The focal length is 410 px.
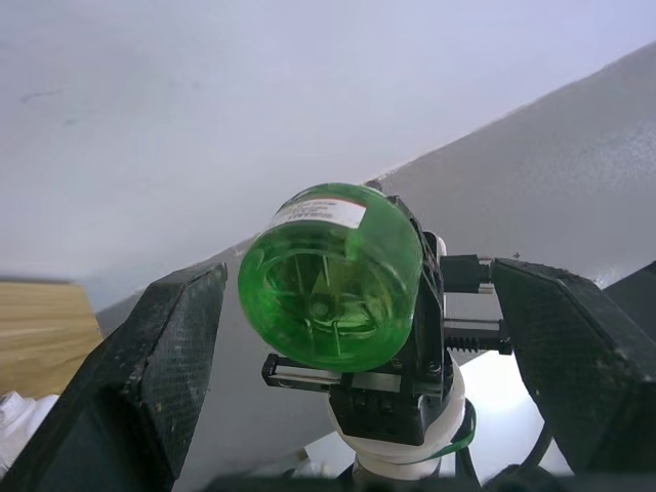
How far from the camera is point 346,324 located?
0.330 feet

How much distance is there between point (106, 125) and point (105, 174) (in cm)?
6.3

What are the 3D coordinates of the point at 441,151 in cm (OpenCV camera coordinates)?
(16.6, -13.7, 58.7)

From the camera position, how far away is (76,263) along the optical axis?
1.454 feet

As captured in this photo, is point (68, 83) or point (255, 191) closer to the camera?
point (68, 83)

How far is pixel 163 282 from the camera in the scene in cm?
8.5

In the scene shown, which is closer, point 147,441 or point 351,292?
point 147,441

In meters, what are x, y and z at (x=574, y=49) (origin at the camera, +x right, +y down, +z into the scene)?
(0.320, -0.252, 0.513)

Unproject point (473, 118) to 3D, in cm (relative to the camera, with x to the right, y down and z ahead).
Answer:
(20.0, -17.3, 55.0)

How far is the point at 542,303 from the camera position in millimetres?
82

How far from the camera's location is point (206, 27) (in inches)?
8.52

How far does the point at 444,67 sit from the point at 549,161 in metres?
0.335

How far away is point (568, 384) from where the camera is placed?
0.071 m

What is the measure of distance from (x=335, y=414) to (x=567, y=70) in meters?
0.582

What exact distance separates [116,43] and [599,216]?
72.7cm

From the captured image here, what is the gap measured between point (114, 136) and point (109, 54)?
74mm

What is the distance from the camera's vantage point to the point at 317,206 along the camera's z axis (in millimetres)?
98

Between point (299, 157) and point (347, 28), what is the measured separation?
182 millimetres

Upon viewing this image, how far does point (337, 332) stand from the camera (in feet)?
0.337

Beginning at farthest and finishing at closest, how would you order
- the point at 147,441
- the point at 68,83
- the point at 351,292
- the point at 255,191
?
the point at 255,191, the point at 68,83, the point at 351,292, the point at 147,441

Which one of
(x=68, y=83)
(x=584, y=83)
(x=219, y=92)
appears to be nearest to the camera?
(x=68, y=83)

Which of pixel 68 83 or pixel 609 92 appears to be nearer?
pixel 68 83

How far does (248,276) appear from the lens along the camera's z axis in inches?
3.83
